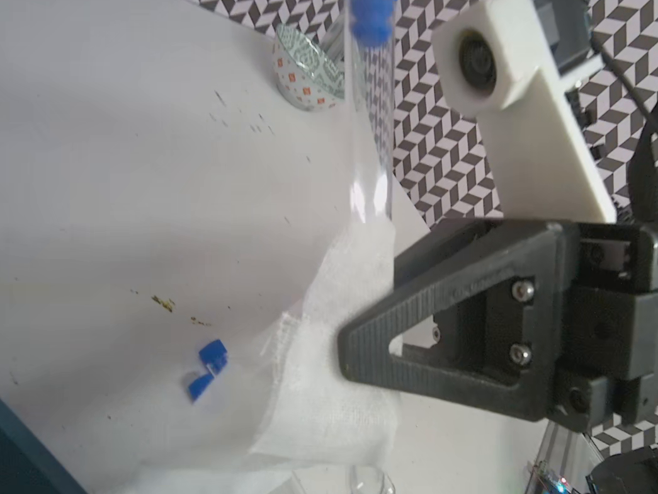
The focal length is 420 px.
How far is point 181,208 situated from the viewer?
0.370m

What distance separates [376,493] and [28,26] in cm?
44.6

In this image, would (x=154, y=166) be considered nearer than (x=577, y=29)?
No

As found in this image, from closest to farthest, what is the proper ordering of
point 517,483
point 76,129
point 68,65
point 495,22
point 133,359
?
point 495,22 < point 133,359 < point 76,129 < point 68,65 < point 517,483

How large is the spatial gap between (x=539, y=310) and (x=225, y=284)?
0.868ft

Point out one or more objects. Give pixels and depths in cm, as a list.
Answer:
- crumpled white tissue (323,377): 12.7 cm

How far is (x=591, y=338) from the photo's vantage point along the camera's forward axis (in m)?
0.132

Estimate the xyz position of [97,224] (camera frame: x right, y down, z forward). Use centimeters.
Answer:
(-15.5, -1.3, 31.2)

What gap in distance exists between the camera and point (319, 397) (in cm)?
12.6

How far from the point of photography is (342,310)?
130 millimetres

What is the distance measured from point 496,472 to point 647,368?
14.92 inches

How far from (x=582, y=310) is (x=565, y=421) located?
0.037m

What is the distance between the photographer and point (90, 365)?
254 millimetres

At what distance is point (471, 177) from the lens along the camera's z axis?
0.729 metres

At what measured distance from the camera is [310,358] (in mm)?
126

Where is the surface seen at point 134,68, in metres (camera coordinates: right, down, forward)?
(-0.179, -0.156, 0.440)

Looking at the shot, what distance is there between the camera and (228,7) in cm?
64.5

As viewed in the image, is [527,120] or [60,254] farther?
[60,254]
